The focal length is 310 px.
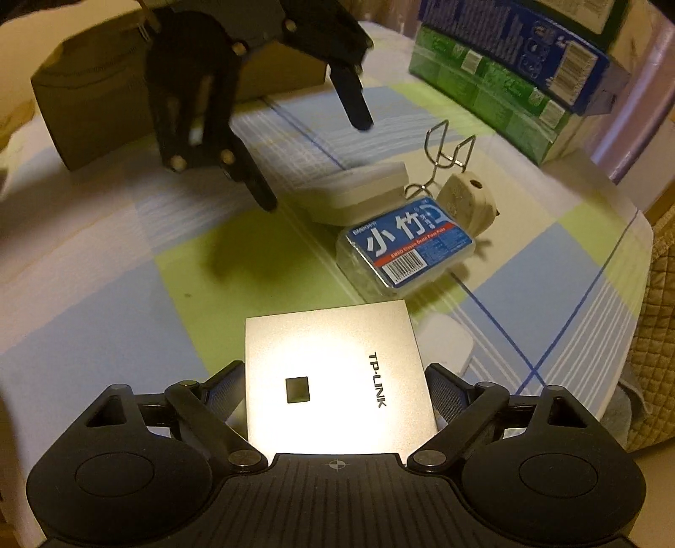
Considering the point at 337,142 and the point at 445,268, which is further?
the point at 337,142

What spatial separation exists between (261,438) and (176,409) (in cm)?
4.8

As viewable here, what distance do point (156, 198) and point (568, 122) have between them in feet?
1.412

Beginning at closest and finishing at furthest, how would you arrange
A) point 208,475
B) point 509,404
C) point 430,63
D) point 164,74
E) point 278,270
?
point 208,475 < point 509,404 < point 164,74 < point 278,270 < point 430,63

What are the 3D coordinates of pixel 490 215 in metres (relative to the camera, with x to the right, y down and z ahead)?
(0.108, -0.053, 0.199)

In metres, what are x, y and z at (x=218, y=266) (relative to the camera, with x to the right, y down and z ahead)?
(-0.075, -0.016, 0.194)

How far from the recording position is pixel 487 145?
0.324 metres

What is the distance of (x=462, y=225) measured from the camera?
20.9 cm

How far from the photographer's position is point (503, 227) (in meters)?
0.251

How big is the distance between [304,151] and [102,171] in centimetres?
20.0

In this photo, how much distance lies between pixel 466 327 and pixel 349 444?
0.122m

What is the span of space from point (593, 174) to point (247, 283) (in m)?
0.542

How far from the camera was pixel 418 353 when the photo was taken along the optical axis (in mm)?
132

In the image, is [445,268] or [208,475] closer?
[208,475]

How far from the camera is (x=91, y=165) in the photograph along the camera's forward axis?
23.2 cm

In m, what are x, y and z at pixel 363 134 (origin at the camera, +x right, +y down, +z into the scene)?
(0.028, -0.158, 0.292)

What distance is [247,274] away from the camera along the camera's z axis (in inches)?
7.63

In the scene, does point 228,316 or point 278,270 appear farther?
point 278,270

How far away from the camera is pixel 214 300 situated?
18.1cm

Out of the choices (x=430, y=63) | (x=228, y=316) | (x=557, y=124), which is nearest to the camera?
(x=228, y=316)

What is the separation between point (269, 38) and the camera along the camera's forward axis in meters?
0.131

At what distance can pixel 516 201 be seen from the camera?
0.275 meters

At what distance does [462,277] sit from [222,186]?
0.195 m
